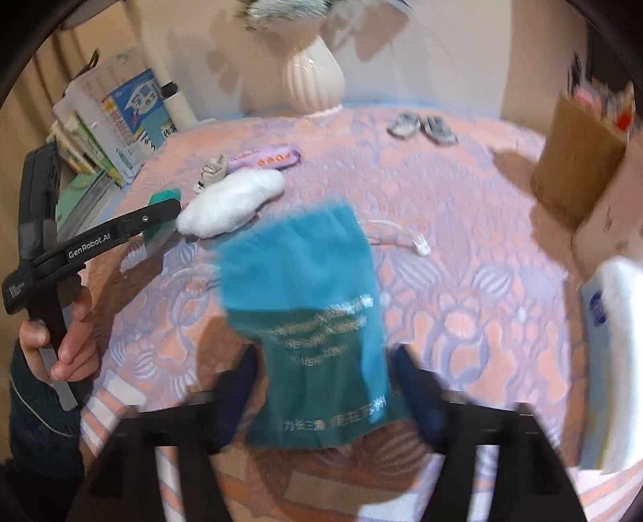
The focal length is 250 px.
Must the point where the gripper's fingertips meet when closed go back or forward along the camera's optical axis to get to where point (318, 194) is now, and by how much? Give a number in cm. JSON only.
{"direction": "forward", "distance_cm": 7.7}

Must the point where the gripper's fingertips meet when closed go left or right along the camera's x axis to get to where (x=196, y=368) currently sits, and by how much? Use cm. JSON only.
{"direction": "left", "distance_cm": 8.8}

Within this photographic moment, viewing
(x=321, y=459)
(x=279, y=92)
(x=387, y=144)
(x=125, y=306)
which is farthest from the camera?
(x=279, y=92)

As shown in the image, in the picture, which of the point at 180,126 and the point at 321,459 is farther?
the point at 180,126

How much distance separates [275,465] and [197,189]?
23.0 cm

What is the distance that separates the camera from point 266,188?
7.64 inches

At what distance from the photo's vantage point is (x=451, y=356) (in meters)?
0.124

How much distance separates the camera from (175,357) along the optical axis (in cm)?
15.2

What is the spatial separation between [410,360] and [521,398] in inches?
3.39

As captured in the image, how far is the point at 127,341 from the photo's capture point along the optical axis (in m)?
0.166

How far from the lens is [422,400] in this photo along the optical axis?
7.8 centimetres

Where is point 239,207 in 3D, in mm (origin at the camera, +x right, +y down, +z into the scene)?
(-66, -60, 178)

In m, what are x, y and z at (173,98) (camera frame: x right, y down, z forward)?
(-0.300, -0.371, 0.317)

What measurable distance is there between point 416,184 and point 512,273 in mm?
111

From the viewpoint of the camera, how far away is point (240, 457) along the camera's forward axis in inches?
4.45

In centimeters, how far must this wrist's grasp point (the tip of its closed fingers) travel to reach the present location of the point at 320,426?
4.2

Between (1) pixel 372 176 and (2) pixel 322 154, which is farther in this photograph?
(2) pixel 322 154

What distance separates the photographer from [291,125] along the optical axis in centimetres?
29.4

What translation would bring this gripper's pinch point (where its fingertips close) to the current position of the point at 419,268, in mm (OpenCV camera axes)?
(62, -47, 26)

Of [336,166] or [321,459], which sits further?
[336,166]

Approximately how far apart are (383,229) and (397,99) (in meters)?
0.324

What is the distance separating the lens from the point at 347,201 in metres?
0.196

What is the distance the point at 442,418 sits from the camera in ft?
0.218

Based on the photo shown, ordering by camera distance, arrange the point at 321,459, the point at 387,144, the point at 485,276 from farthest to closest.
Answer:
the point at 387,144
the point at 485,276
the point at 321,459

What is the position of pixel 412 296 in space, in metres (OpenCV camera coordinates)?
(0.055, 0.007, 0.147)

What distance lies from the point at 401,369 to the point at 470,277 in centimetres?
8.9

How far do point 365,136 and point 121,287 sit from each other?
0.320 meters
